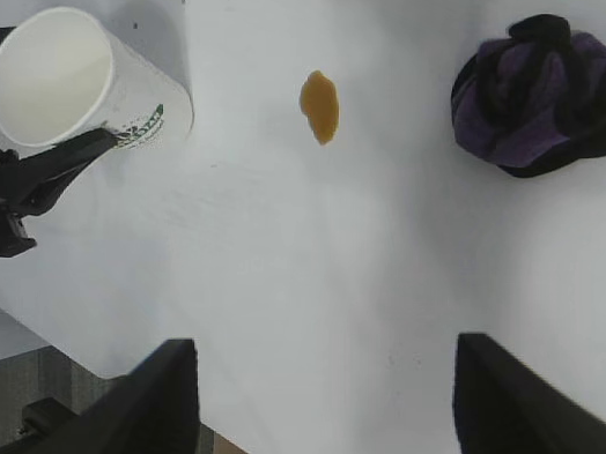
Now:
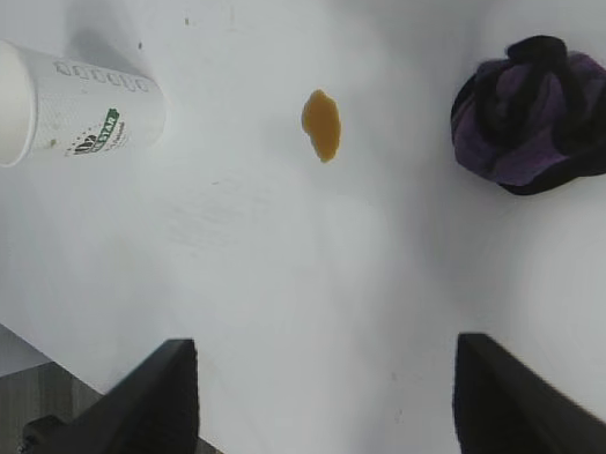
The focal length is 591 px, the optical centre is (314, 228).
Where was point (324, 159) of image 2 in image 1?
[322, 142]
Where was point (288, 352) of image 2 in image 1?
[286, 336]
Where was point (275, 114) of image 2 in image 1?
[273, 96]
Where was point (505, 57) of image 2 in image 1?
[507, 36]
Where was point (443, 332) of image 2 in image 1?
[441, 315]
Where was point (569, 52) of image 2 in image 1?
[573, 31]
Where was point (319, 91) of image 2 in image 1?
[317, 72]
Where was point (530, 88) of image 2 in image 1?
[532, 68]
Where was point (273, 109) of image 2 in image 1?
[271, 90]
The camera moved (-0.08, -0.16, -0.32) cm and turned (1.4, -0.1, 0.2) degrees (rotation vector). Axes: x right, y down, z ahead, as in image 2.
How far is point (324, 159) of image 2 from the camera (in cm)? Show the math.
Match in image 1: (322, 142)
Lens distortion: small
Corrected for the turn = (322, 142) rotated by (-1.4, 0.1, -0.2) degrees = (323, 157)
Parallax in y = 157 − 159 = -2 px, too small to triangulate
Depth ≈ 37.9 cm
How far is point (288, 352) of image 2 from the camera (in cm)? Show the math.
Match in image 1: (286, 336)
Lens distortion: small
Corrected for the turn = (286, 336) rotated by (-1.4, 0.1, -0.2) degrees = (287, 351)
Parallax in x = 287 − 288 = -1 px, too small to triangulate
Depth ≈ 40.6 cm
